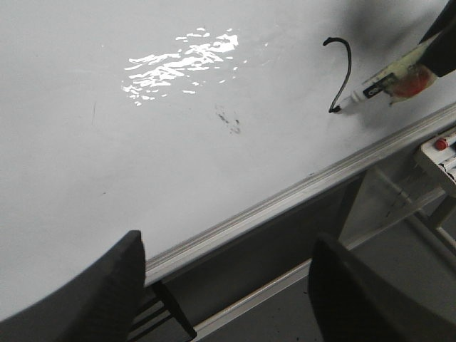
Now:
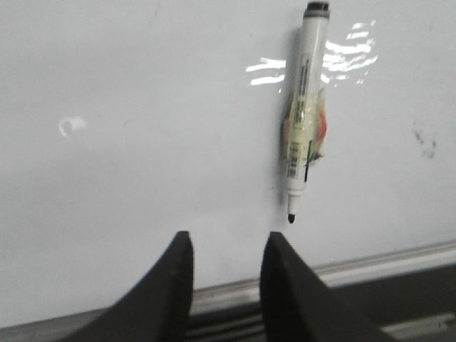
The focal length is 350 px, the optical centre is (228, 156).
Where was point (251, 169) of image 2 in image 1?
[76, 180]
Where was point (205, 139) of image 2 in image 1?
[17, 162]
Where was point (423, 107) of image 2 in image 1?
[219, 92]
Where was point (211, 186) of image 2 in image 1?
[38, 207]
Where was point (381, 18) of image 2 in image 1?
[160, 21]
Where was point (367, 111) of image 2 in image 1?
[173, 104]
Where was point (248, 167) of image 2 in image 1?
[73, 180]
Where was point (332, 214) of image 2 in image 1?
[168, 202]
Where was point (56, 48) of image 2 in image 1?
out of view
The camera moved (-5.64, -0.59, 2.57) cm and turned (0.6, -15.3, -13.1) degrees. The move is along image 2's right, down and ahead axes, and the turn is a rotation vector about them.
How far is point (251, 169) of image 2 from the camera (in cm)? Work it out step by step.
Same point in image 1: (76, 180)
Lens distortion: small
Without the rotation = (76, 180) rotated by (-0.6, 15.3, 13.1) degrees = (175, 159)
Parallax in x = 175 − 251 = -76 px
Pixels from centre = 175 − 228 = -53 px
Depth = (focal length × move right − pixels from centre × move ahead) / parallax = (350 × (-5.64) − (-53) × 2.57) / (-76) = (-1974 − (-136.21)) / (-76) = -1837.79 / (-76) = 24.2 cm
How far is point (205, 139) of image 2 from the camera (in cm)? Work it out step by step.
Same point in image 1: (17, 162)
Lens distortion: small
Without the rotation = (17, 162) rotated by (-0.6, 15.3, 13.1) degrees = (132, 132)
Parallax in x = 132 − 205 = -73 px
Pixels from centre = 132 − 228 = -96 px
Depth = (focal length × move right − pixels from centre × move ahead) / parallax = (350 × (-5.64) − (-96) × 2.57) / (-73) = (-1974 − (-246.72)) / (-73) = -1727.28 / (-73) = 23.7 cm
